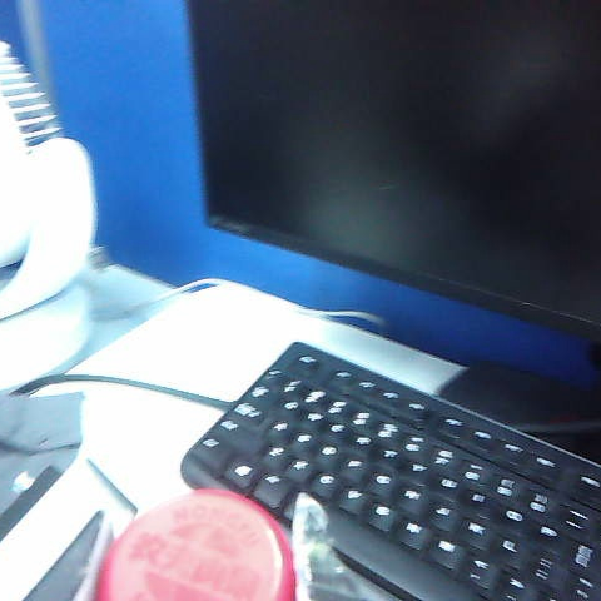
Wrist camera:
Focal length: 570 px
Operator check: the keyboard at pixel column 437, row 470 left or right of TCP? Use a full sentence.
To grasp the keyboard at pixel column 437, row 470, the jaws have to slide right.

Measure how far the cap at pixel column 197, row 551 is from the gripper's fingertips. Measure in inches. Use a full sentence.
The Euclidean distance from the gripper fingertips to the cap at pixel column 197, row 551 is 0.3in.

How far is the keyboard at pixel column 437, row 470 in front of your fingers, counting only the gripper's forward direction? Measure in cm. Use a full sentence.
To be level with the keyboard at pixel column 437, row 470, the gripper must still advance 18.9cm.

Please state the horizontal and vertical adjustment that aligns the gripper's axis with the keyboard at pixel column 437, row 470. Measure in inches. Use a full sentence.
It's 4.7in to the right and 7.7in down in the gripper's frame.

